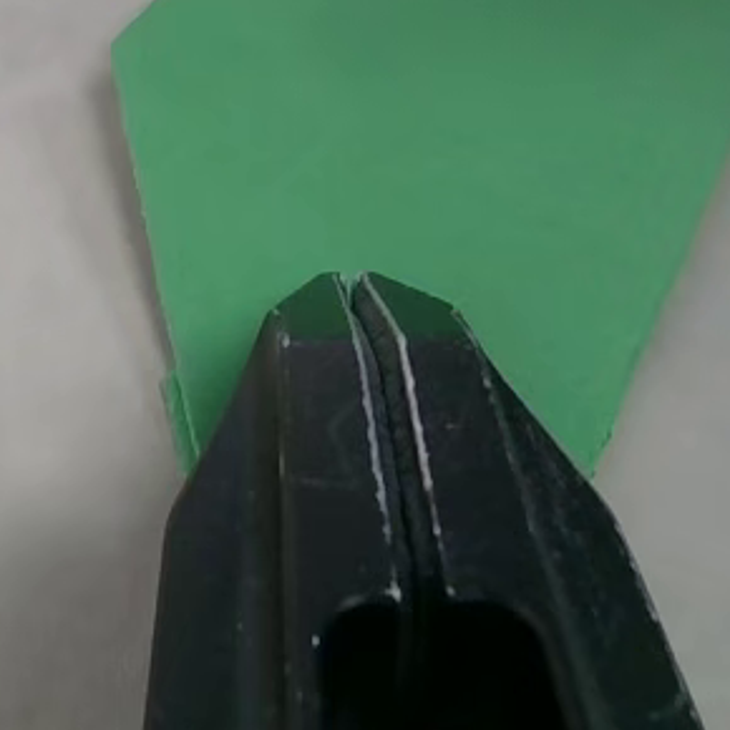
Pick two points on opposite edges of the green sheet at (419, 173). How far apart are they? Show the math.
Actual size ≈ 7.5 cm
Opposite edges: (114, 45), (674, 281)
Apparent size = √((674 − 114)² + (281 − 45)²) = 608 px
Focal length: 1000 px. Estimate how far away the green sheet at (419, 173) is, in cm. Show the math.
Depth = focal length × actual size / apparent size = 1000 × 7.5 / 608 = 12.3 cm
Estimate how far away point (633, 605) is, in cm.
6.0
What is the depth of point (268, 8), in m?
0.134
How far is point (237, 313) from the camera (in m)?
0.104
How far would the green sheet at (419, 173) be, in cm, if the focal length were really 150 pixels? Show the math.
Depth = focal length × actual size / apparent size = 150 × 7.5 / 608 = 1.9 cm
